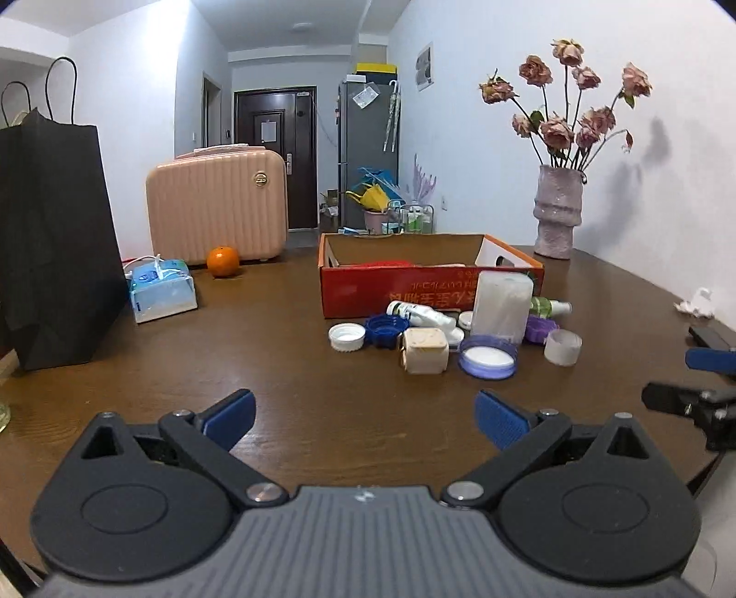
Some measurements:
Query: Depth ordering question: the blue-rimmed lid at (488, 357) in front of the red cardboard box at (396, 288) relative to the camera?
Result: yes
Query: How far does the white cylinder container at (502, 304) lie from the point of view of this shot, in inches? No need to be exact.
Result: 14 in
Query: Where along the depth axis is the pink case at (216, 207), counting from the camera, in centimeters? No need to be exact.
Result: 62 cm
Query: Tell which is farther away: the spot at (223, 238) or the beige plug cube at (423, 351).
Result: the spot at (223, 238)
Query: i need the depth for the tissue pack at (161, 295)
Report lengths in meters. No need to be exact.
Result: 0.43 m
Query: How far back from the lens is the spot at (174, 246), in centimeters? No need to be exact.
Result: 62 cm
